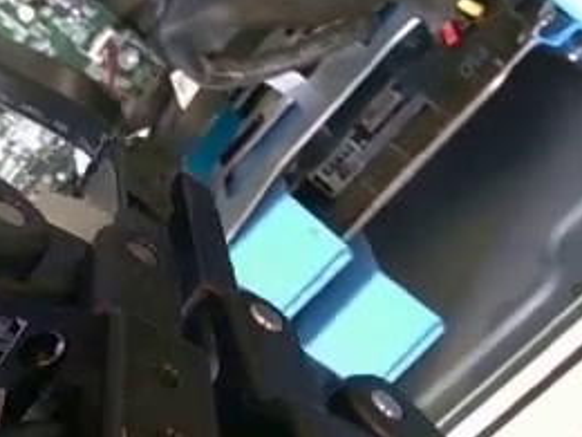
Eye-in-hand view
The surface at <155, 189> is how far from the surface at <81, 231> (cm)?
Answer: approx 2.5cm
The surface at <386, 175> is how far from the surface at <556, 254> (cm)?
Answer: approx 5.6cm
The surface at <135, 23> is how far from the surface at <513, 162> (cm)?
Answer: approx 13.9cm
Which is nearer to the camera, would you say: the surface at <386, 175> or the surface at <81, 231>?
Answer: The surface at <81, 231> is nearer the lens.
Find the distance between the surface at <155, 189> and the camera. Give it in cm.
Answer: It's roughly 14.3cm from the lens.
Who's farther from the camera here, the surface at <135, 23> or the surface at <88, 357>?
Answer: The surface at <135, 23> is deeper.
